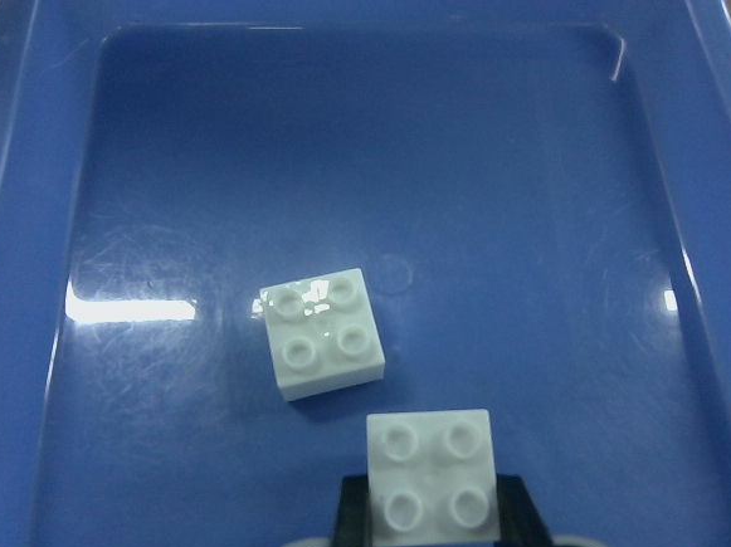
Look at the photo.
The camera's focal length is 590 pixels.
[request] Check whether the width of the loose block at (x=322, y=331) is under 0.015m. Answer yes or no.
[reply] No.
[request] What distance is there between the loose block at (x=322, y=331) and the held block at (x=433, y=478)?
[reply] 0.055m.
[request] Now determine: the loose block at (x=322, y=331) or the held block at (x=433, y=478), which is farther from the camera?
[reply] The loose block.
